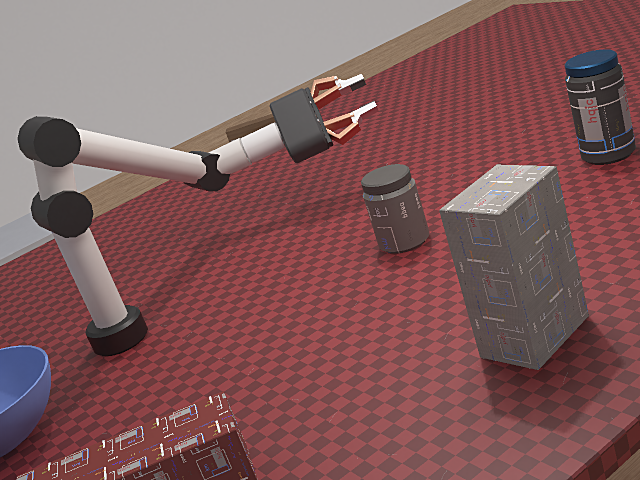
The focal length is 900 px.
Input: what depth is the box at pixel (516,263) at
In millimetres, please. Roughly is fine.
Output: I'd say 805 mm.
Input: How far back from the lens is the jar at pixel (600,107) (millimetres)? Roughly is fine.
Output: It's roughly 1172 mm from the lens.
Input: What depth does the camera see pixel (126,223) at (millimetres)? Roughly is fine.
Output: Depth: 1612 mm.
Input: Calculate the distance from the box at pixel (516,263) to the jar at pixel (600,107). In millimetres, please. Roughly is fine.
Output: approx 455 mm
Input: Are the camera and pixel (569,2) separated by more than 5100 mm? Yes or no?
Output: No
